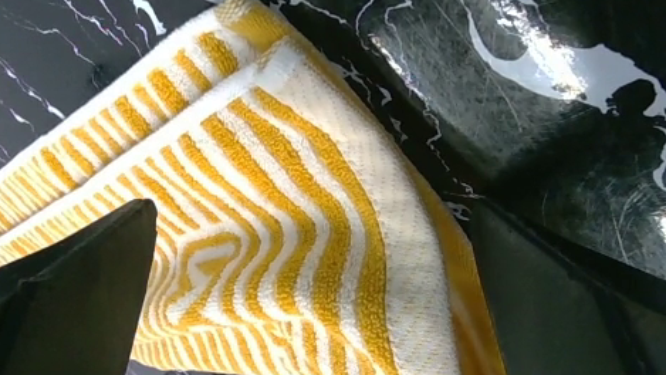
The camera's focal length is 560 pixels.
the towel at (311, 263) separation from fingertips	25 mm.
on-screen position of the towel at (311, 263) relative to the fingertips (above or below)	Below.
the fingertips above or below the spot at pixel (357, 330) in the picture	Above.
